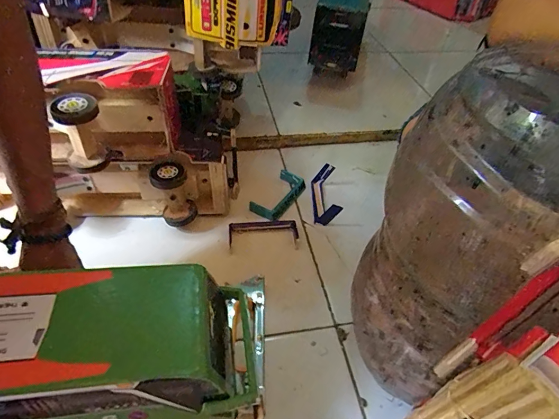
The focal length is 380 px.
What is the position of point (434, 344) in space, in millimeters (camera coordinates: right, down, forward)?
(129, 112, 319)

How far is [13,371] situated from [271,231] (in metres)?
0.387

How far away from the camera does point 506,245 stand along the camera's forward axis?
0.227 metres

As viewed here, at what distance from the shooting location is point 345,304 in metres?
0.522

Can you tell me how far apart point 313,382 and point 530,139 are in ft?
1.153

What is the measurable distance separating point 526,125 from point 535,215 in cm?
5.2

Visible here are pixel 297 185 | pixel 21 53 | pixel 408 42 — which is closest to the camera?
pixel 21 53

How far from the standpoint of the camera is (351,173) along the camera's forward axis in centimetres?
72.2

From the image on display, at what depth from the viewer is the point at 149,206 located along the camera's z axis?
2.015 feet

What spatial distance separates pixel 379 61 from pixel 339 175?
0.523 metres

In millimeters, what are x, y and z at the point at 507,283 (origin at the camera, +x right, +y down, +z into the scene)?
(139, 45, 234)

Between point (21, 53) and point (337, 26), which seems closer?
point (21, 53)

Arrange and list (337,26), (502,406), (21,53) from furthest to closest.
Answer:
1. (337,26)
2. (21,53)
3. (502,406)

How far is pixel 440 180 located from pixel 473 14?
1117mm

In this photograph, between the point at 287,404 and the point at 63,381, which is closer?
the point at 63,381

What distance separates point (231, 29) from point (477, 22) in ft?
3.125

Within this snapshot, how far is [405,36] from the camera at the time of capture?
1.434 metres

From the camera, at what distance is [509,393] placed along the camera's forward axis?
12.9 centimetres

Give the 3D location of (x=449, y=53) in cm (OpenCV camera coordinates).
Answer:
(53.0, -48.6, 119.5)

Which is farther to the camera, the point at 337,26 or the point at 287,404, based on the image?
the point at 337,26

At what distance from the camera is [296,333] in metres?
0.492

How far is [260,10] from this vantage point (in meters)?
0.499

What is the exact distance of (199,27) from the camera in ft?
1.694
